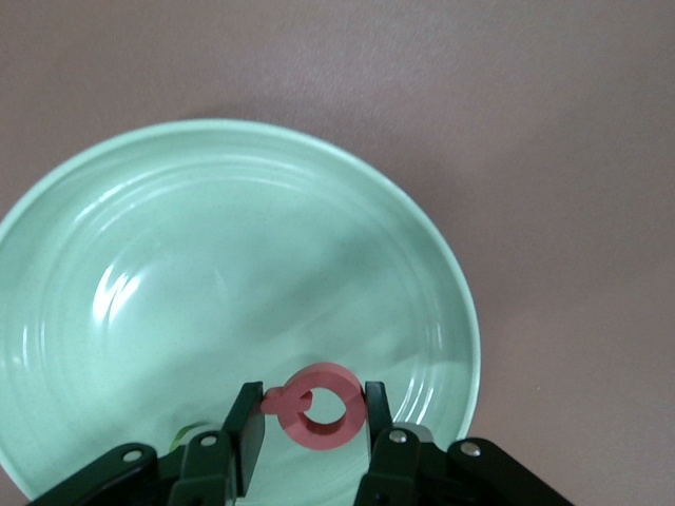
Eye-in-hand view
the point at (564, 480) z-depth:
21 cm.
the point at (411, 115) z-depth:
16 cm.
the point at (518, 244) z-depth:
18 cm.
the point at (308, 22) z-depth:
15 cm.
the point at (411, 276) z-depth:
17 cm.
